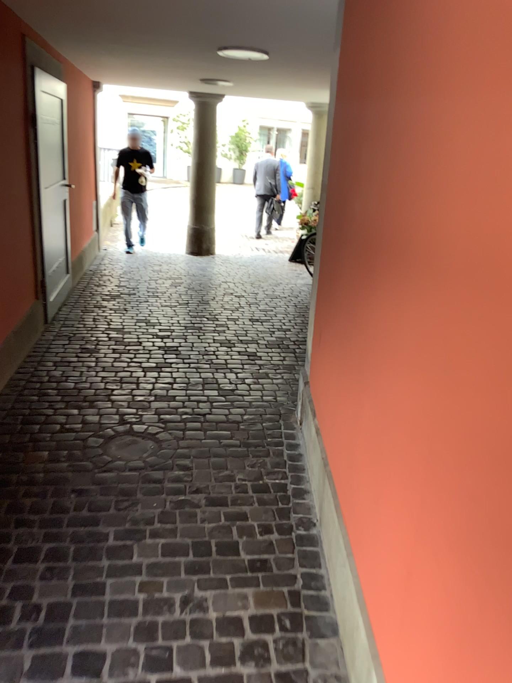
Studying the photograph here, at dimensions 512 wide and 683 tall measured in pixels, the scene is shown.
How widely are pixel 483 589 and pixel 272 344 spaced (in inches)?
142

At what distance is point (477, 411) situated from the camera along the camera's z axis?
0.85 meters

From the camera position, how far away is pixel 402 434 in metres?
1.25

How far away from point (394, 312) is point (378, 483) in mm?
430

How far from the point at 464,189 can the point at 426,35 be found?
1.52 ft

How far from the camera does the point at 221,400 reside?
10.8ft

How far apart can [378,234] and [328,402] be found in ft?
2.50

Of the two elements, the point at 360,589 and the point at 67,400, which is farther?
the point at 67,400

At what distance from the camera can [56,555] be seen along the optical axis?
1.94m

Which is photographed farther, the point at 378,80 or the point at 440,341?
the point at 378,80

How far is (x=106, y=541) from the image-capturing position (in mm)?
2027

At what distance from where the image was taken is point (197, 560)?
78.0 inches

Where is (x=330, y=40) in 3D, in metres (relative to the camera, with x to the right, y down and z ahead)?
(0.47, -1.81, 3.48)

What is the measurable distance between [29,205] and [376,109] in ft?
8.95

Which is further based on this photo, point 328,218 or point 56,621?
point 328,218

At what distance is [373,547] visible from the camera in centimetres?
143

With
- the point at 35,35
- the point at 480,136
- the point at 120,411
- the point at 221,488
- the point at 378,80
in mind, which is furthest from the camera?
the point at 35,35

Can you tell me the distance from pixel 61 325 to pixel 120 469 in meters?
2.30

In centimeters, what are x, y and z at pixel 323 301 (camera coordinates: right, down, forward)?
(27, -13, 223)

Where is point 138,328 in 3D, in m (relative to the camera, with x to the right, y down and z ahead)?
(-0.94, -0.05, 4.56)

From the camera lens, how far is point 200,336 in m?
4.47

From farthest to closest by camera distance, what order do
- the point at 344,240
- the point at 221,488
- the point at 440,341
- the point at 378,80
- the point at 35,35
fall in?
the point at 35,35, the point at 221,488, the point at 344,240, the point at 378,80, the point at 440,341

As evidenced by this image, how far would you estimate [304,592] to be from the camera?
1.88 meters
